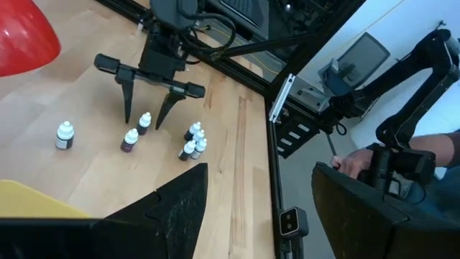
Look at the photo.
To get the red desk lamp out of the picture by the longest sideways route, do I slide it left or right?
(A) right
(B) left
(A)
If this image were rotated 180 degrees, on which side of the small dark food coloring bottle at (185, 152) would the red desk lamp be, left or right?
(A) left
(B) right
(B)
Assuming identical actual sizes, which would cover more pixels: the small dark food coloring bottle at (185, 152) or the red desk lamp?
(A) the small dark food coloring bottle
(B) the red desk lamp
(B)
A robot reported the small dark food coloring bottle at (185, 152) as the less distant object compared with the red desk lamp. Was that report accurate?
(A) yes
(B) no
(B)
